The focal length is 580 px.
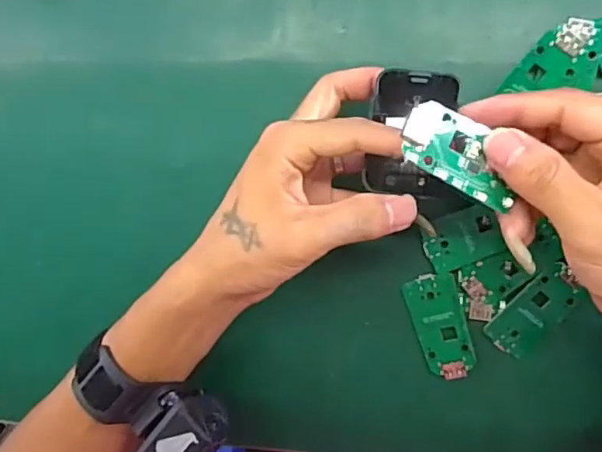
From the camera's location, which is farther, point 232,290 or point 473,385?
point 473,385

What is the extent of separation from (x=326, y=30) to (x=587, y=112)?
165 millimetres

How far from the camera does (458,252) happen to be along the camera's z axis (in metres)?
0.339

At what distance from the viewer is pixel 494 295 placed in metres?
0.338

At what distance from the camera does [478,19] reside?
32.9 cm

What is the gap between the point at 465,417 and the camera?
357 millimetres

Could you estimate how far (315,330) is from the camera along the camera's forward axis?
1.203 ft

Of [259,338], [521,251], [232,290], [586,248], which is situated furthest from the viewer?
[259,338]

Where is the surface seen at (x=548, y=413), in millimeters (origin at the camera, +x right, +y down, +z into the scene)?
(147, 112, 339)

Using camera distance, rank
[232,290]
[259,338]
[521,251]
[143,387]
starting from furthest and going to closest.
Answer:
[259,338], [143,387], [232,290], [521,251]

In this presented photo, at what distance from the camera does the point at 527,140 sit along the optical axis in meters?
0.248

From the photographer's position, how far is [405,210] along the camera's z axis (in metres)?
0.275

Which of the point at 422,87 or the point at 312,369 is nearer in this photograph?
the point at 422,87

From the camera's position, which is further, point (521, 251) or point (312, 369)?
point (312, 369)

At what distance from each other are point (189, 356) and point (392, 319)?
0.414 ft

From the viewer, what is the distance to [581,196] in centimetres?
23.6

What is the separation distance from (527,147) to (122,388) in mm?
240

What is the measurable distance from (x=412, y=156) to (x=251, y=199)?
0.262 ft

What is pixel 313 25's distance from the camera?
349 millimetres

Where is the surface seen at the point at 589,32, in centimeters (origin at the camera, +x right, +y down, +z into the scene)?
(15.7, -10.6, 31.0)

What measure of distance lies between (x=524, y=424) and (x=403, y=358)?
0.267 feet

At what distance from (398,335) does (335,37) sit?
0.614 feet

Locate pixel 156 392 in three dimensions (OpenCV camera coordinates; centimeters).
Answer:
(-8.1, 9.4, 32.9)
